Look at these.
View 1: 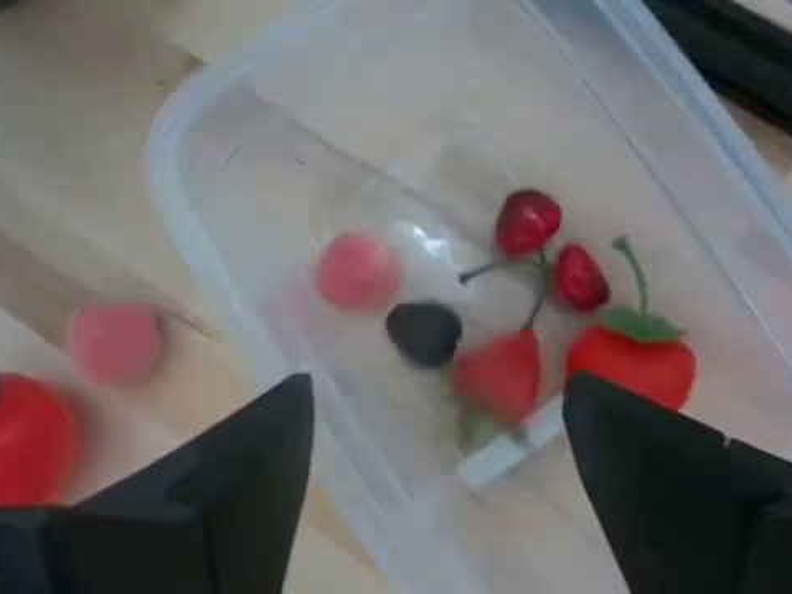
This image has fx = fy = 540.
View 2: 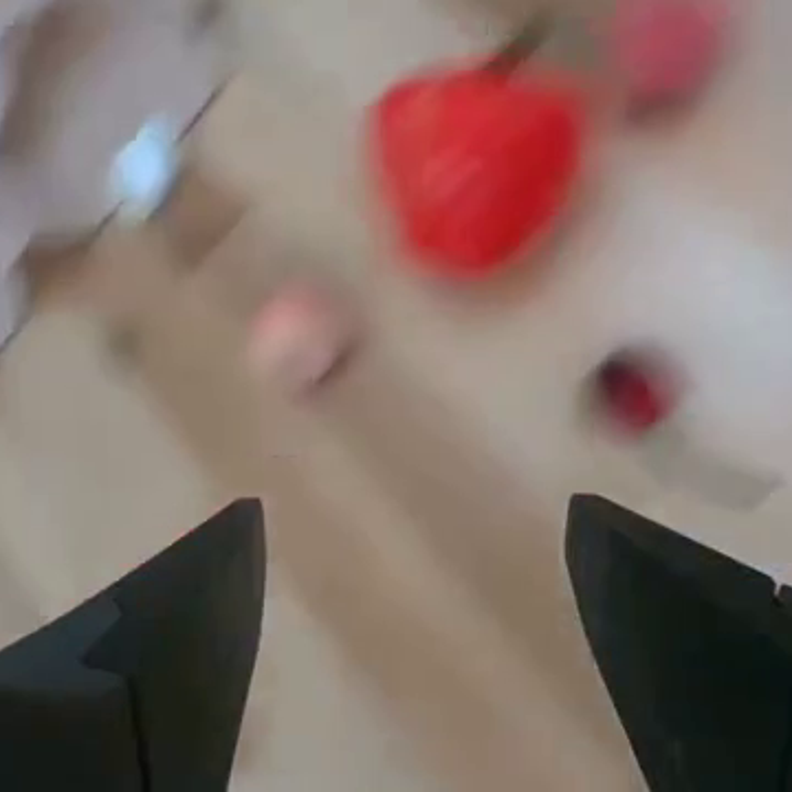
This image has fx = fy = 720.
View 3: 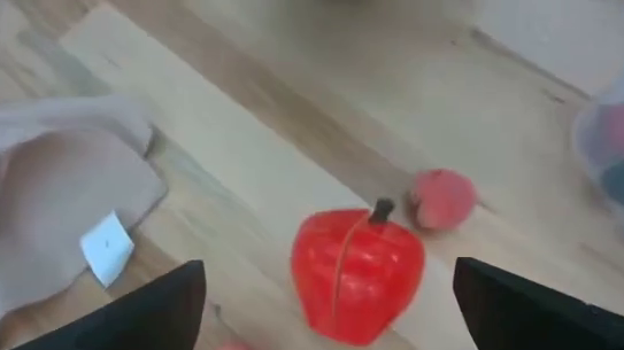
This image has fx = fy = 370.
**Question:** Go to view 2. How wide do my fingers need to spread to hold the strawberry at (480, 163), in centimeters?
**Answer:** 5.2 cm

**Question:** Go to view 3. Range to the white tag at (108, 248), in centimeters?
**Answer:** 20.3 cm

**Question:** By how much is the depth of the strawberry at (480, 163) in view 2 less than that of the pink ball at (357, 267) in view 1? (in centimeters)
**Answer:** 2.8 cm

